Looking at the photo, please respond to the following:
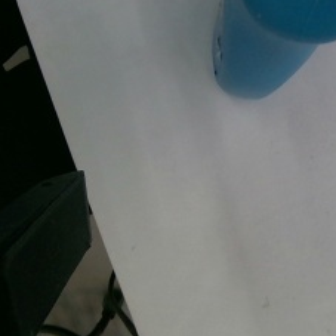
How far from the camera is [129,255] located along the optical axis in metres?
0.25

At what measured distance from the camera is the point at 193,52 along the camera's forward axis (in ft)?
0.75

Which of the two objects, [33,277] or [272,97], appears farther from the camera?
[272,97]

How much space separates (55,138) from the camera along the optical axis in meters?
0.38

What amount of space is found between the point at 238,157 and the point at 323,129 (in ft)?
0.21

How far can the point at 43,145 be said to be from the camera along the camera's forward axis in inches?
14.77

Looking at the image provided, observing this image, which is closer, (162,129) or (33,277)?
(33,277)

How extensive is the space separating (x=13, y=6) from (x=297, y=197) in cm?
47.2

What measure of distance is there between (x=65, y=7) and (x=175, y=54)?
0.08m

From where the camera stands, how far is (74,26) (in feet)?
0.78

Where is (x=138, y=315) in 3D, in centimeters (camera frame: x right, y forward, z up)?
(-2.2, 24.9, -11.3)

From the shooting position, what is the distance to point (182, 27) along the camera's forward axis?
0.746 ft

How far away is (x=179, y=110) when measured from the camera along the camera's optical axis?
23.2 centimetres

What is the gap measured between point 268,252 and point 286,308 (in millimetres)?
46

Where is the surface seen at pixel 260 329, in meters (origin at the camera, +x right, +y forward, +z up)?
(0.070, 0.238, -0.123)

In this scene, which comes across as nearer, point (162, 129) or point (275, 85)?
point (275, 85)

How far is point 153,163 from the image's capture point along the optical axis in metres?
0.24
